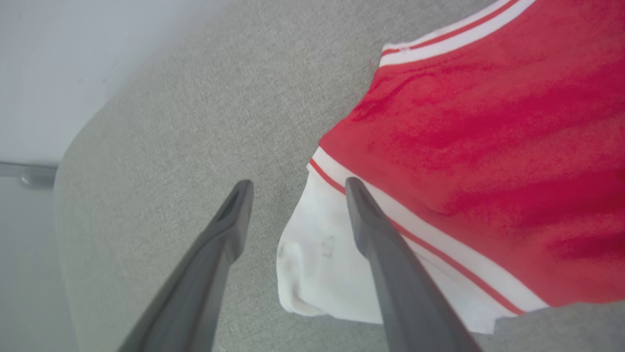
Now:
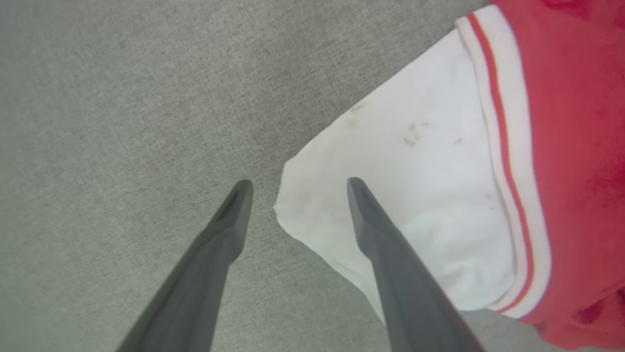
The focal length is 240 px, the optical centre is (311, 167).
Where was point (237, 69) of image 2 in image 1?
[314, 69]
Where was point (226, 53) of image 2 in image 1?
[306, 62]
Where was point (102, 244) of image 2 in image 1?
[206, 209]
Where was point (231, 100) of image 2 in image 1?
[310, 89]
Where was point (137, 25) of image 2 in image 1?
[249, 57]
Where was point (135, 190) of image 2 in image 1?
[238, 162]
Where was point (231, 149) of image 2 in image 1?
[309, 121]
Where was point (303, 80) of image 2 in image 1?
[361, 68]
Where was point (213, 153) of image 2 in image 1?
[296, 127]
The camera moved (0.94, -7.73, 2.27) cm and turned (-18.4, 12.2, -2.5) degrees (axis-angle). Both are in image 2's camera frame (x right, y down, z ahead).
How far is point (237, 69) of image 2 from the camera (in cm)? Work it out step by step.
Same point in image 1: (314, 69)
Lens distortion: small
With the camera's turn undone = (314, 69) rotated by (18.4, -12.2, 2.5) degrees = (264, -44)
Parallax in y = -44 − 69 = -113 px
Pixels from centre = -44 − 167 = -211 px
Depth = (focal length × move down − pixels from centre × move ahead) ÷ parallax = (240 × (-7.73) − (-211) × 2.27) ÷ (-113) = (-1855.2 − (-478.97)) ÷ (-113) = -1376.23 ÷ (-113) = 12.2 cm
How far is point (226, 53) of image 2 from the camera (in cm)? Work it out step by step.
Same point in image 1: (306, 62)
Lens distortion: small
With the camera's turn undone = (306, 62) rotated by (18.4, -12.2, 2.5) degrees = (254, -56)
Parallax in y = -56 − 53 = -109 px
Pixels from centre = -56 − 167 = -223 px
Depth = (focal length × move down − pixels from centre × move ahead) ÷ parallax = (240 × (-7.73) − (-223) × 2.27) ÷ (-109) = (-1855.2 − (-506.21)) ÷ (-109) = -1348.99 ÷ (-109) = 12.4 cm
